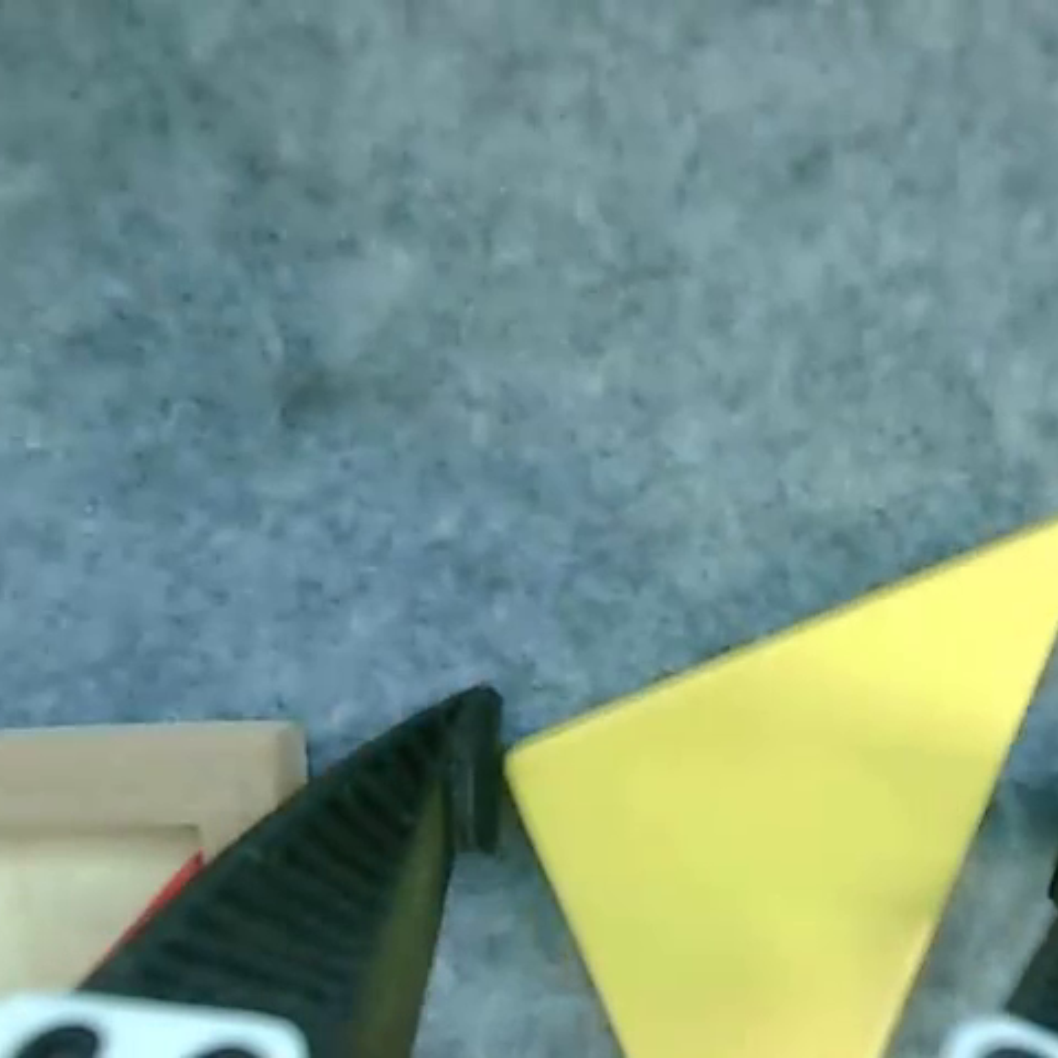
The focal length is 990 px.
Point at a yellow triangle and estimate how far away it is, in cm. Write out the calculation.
Location: (750, 827)
Edges: (795, 628), (927, 941)
Size in the image = sqrt((927 - 795)^2 + (941 - 628)^2) = 340 px
Actual size ≈ 3.6 cm
Depth = focal length * actual size / size in the image = 990 * 3.6 / 340 = 10.5 cm
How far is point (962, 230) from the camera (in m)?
0.110
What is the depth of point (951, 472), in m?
0.110
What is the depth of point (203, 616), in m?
0.120
